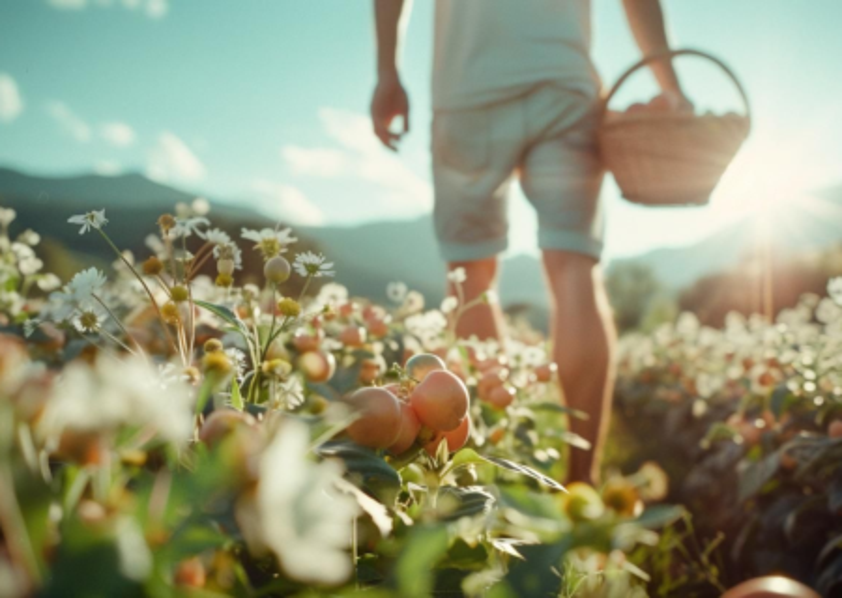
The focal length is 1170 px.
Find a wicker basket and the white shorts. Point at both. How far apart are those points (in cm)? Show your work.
Wicker basket: pixel (670, 146), depth ≈ 241.3 cm
White shorts: pixel (526, 154), depth ≈ 249.6 cm
Offset across the image ≈ 28.9 cm
Depth offset = 249.6 - 241.3 = 8.3 cm
Distance = √(offset across the image² + depth offset²) = √(28.9² + 8.3²) = 30.1 cm
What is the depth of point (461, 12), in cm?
254.2
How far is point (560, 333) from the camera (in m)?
2.393
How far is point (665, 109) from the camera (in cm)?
244.9
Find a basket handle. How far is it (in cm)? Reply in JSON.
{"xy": [674, 55], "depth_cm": 238.7}
